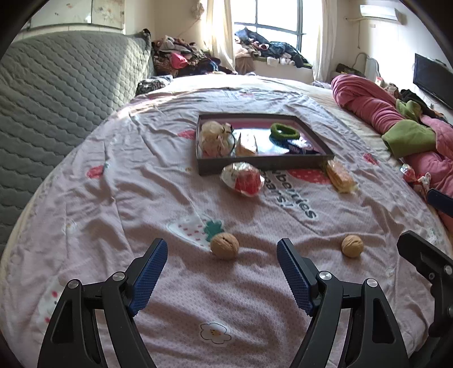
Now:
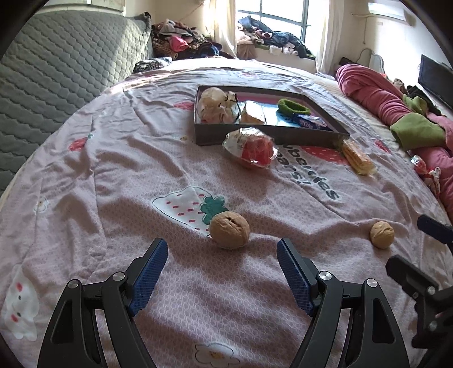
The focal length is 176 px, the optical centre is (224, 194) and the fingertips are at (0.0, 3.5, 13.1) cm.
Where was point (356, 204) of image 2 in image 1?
[331, 221]
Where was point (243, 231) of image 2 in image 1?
[233, 247]
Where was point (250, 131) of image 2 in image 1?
[241, 167]
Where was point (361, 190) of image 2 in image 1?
[339, 207]
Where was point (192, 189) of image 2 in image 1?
[197, 215]
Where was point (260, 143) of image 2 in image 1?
[248, 177]
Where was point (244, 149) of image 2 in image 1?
[236, 182]
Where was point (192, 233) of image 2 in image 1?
[198, 249]
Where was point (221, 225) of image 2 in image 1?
[218, 243]
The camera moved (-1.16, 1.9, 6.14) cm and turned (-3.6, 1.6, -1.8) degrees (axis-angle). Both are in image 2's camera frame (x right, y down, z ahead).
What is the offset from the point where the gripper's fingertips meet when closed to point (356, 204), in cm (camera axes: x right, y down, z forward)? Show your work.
Match in image 1: (331, 221)
Lens distortion: too large to triangulate
Depth ≈ 17.9 cm
Right of the camera ≈ 17.1 cm
Down from the camera ≈ 1.3 cm
From the fingertips = (right, down, depth) - fingertips = (17.1, 1.3, 17.9) - (0.0, 3.5, 13.1) = (17.1, -2.2, 4.8) cm
If I closed now, would that point be between the fingertips? no
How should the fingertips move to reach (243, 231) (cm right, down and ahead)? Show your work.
Match in image 1: (233, 247)
Lens distortion: small
Without the rotation = (233, 247) rotated by (3.6, -1.6, 1.8) degrees = (227, 235)
Shift in x = 227 - 243 = -16 px
Pixels from centre = 227 - 224 = 3 px
Depth = (focal length · move right - pixels from centre · move ahead) / shift = (176 · (-1.16) - 3 · 6.14) / (-16) = (-204.16 - 18.42) / (-16) = -222.58 / (-16) = 13.9 cm
Right of the camera = (x - centre x) · depth / focal length = (243 - 224) · 13.9 / 176 = 1.5 cm
Down from the camera = (y - centre y) · depth / focal length = (231 - 194) · 13.9 / 176 = 2.9 cm
From the fingertips = (right, down, depth) - fingertips = (1.5, 2.9, 13.9) - (0.0, 3.5, 13.1) = (1.5, -0.6, 0.8) cm
If I closed now, would that point be between the fingertips? maybe
